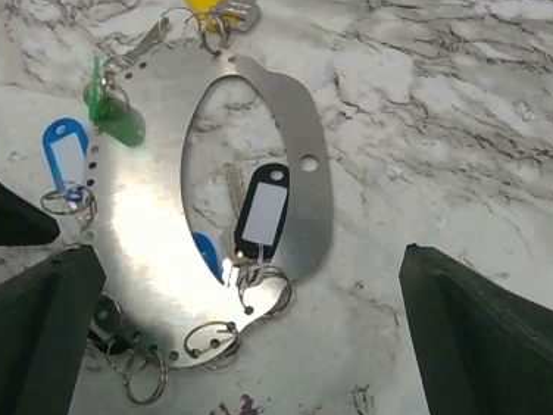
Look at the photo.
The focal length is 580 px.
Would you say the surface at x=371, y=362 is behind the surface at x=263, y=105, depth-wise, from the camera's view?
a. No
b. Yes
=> a
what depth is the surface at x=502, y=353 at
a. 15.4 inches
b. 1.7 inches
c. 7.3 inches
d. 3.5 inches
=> d
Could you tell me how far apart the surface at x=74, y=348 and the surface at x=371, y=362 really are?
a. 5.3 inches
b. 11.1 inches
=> a
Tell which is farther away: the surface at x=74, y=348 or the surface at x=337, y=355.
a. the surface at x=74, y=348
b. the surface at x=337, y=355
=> b
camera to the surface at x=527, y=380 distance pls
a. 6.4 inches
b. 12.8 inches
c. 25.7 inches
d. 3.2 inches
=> d
